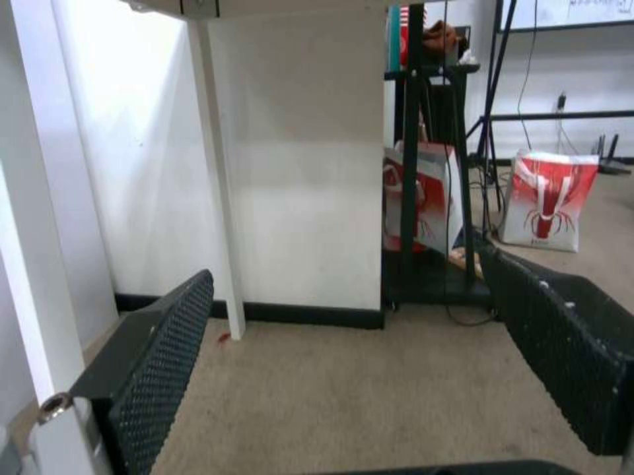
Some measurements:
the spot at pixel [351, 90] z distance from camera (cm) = 81.8
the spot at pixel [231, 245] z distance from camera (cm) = 90.8
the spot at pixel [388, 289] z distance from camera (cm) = 102.8
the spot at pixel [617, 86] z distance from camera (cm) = 248.8
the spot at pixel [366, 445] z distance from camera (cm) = 67.5
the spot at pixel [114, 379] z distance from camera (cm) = 7.0
